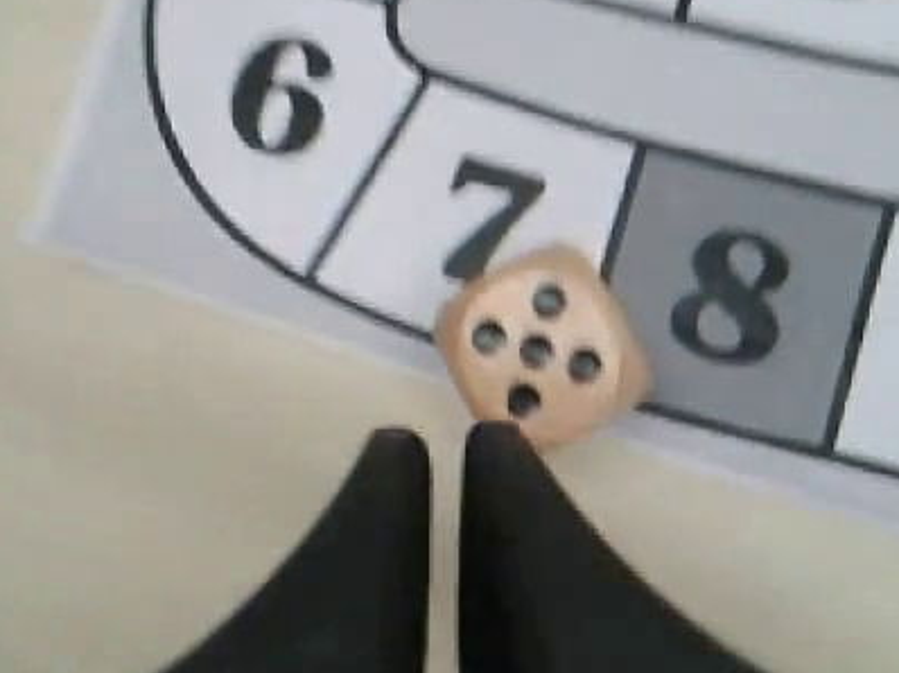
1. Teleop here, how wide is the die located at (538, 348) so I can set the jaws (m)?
about 0.029 meters
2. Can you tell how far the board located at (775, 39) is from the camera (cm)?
about 20.7 centimeters
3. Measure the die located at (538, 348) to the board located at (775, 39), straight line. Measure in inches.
about 3.0 inches
